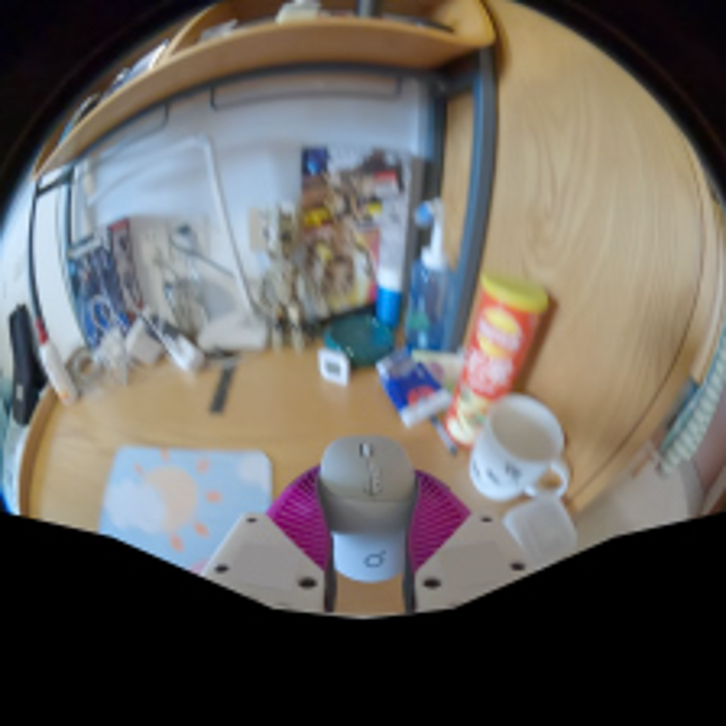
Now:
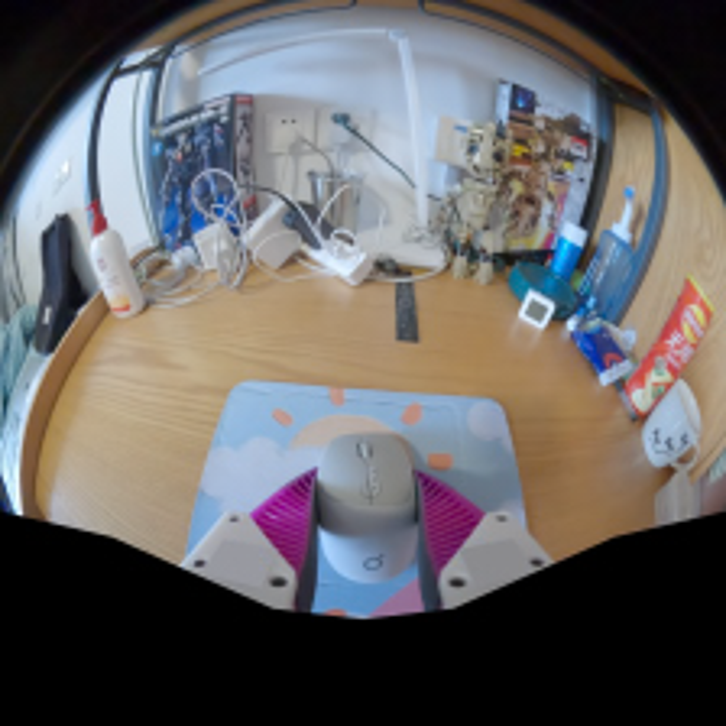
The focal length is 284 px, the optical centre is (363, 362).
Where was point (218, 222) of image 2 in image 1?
[114, 330]
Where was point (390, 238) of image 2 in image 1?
[228, 325]
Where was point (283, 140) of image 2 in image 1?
[149, 255]
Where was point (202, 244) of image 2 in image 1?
[107, 347]
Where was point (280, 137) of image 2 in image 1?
[146, 253]
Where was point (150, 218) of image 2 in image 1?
[78, 322]
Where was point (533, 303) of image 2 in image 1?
[326, 359]
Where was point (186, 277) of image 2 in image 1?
[100, 372]
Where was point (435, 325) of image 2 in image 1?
[240, 397]
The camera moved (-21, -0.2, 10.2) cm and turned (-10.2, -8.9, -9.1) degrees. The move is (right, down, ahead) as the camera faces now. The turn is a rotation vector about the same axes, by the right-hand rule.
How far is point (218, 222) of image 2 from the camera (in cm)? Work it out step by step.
In image 1: (114, 330)
Lens distortion: too large to triangulate
Depth ~ 39.3 cm
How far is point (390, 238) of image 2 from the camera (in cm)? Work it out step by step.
In image 1: (228, 325)
Lens distortion: too large to triangulate
Depth ~ 43.8 cm
